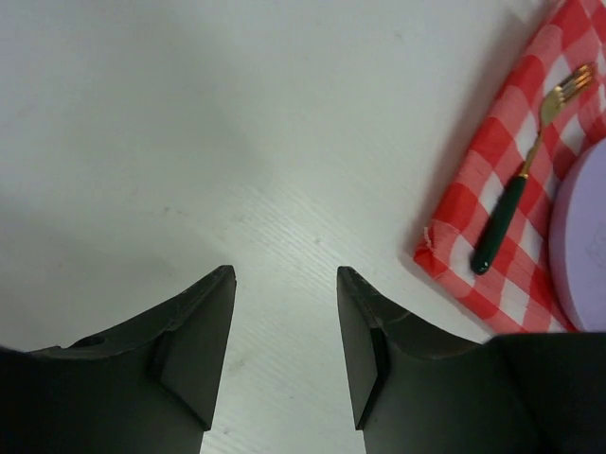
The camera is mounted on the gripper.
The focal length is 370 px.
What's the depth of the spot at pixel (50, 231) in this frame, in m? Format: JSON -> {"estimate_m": 0.174}
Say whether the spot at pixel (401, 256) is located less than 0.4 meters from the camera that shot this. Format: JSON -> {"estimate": true}
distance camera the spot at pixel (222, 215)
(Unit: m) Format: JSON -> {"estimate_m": 0.207}
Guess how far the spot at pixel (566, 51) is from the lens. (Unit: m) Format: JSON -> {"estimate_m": 0.276}
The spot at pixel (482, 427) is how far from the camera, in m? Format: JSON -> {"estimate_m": 0.041}
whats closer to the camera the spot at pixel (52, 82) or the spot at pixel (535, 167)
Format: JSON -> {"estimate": "spot at pixel (52, 82)"}
